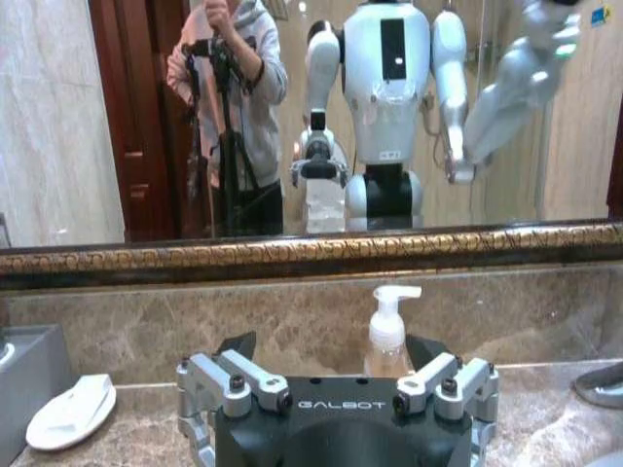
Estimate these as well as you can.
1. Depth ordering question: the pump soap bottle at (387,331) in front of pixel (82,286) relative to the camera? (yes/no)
yes
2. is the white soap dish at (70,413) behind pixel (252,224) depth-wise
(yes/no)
no
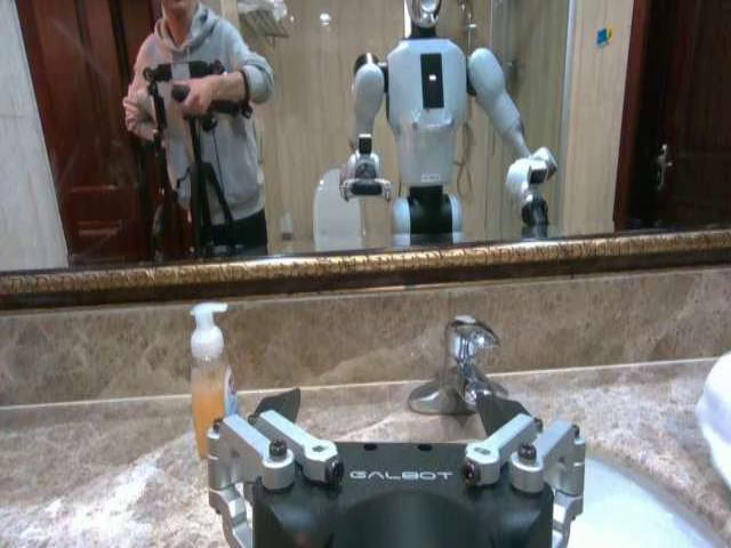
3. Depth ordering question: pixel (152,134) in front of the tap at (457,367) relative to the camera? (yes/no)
no
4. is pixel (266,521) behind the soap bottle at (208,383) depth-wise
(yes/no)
no
